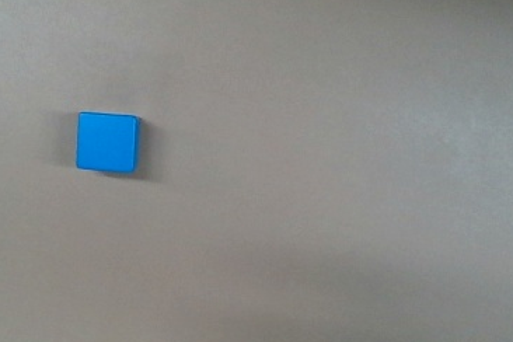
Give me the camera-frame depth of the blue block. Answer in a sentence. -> I'd say 46.4 cm.
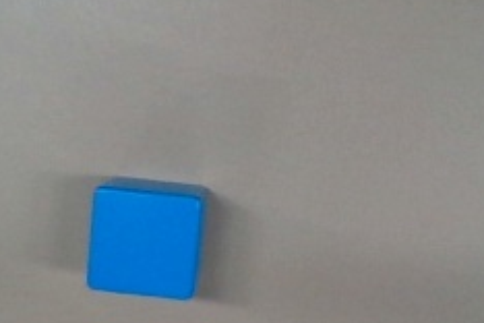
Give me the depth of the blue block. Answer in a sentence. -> I'd say 36.8 cm.
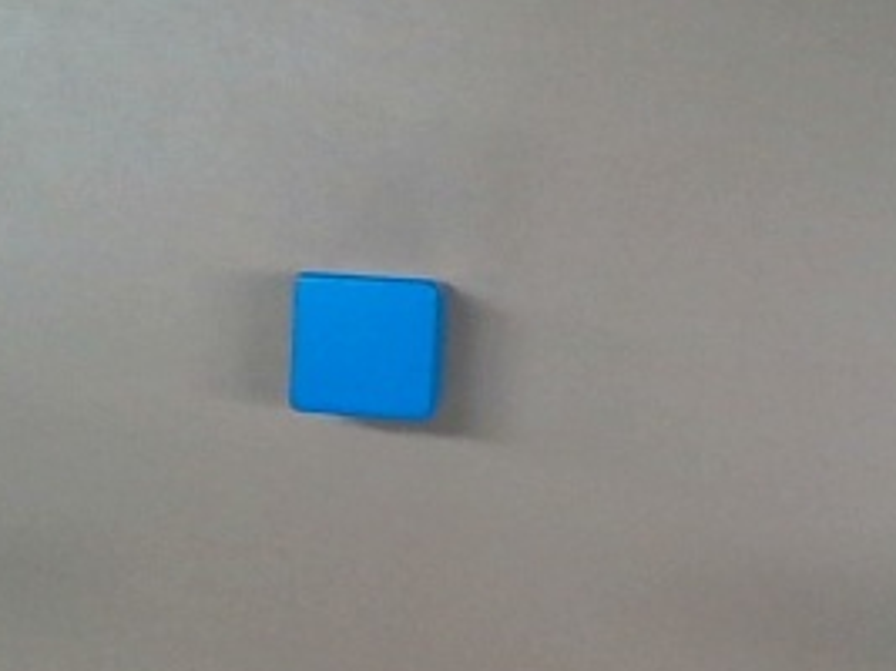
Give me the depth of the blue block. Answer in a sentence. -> I'd say 45.4 cm.
